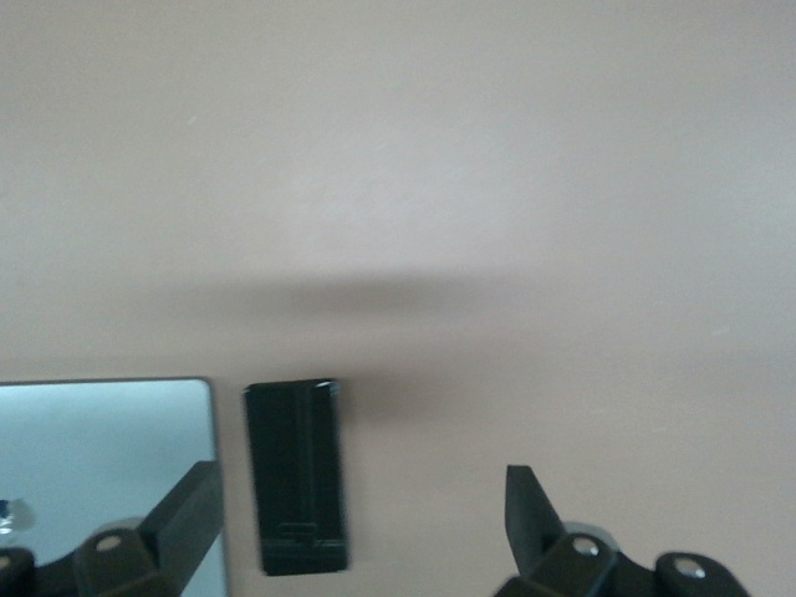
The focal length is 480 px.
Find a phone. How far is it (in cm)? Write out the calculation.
Location: (296, 475)
Edges: (290, 382), (302, 573)
Span in the image = sqrt((302 - 290)**2 + (573 - 382)**2) = 191 px
Physical span ~ 15.8 cm
Depth = focal length * physical span / span in the image = 480 * 15.8 / 191 = 39.7 cm
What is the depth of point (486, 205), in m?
0.37
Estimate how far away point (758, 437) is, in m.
0.40
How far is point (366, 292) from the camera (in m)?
0.37
